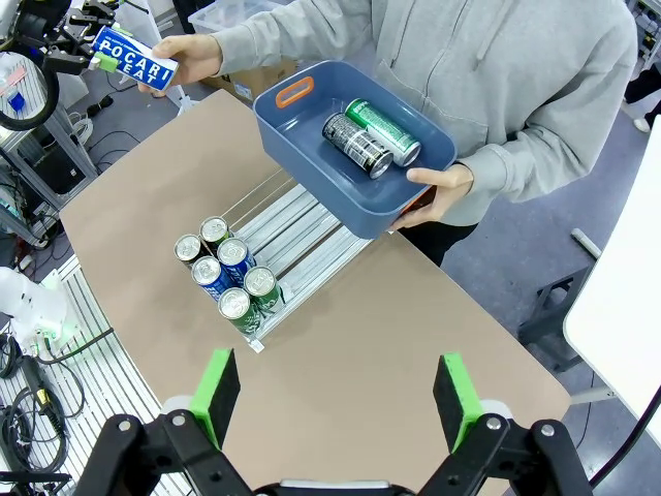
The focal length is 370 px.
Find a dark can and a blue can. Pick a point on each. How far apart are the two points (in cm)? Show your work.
Dark can: pixel (362, 147), depth: about 54.4 cm
Blue can: pixel (210, 276), depth: about 58.9 cm
Offset across the image: about 31.5 cm
Depth offset = 58.9 - 54.4 = 4.5 cm
Distance = sqrt(offset across the image^2 + depth offset^2) = sqrt(31.5^2 + 4.5^2) = 31.8 cm
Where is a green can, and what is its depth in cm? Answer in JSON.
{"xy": [394, 136], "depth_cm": 54.9}
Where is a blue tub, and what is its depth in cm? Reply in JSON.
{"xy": [292, 111], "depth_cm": 60.3}
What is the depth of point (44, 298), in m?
0.76
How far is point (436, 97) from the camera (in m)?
0.56
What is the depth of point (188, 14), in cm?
235.0
